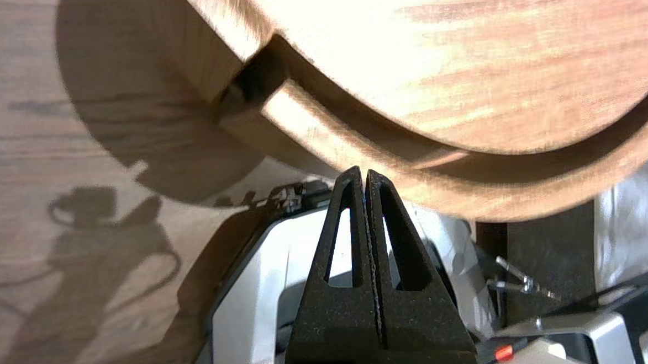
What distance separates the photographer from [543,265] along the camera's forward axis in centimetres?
72.6

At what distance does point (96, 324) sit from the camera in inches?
26.87

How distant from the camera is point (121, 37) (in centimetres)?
68.0

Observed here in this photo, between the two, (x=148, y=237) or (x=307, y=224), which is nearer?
(x=307, y=224)

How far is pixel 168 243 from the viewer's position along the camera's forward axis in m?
0.707

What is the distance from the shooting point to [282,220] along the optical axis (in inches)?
19.64

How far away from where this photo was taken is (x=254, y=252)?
19.40 inches

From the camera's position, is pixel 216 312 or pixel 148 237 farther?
pixel 148 237

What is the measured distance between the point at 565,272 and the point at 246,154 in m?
0.673

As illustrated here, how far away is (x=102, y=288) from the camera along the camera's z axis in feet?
2.232

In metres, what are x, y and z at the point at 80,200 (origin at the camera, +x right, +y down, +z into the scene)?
(-0.439, 0.034, 0.662)

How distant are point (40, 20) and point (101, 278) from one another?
46.5cm

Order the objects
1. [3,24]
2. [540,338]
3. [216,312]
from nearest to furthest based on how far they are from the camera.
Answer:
[540,338]
[216,312]
[3,24]

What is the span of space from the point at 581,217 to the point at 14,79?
3.365ft

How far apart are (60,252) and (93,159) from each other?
0.586 ft

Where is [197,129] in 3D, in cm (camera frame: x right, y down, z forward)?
(-24.6, -10.2, 71.5)

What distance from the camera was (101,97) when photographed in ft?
2.197

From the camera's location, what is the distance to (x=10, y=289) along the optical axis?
640 mm

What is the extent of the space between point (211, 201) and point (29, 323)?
379 mm

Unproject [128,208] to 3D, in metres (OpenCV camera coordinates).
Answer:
(-0.364, 0.049, 0.683)

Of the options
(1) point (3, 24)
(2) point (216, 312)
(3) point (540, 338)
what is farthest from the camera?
(1) point (3, 24)

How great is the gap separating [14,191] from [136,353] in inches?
14.45
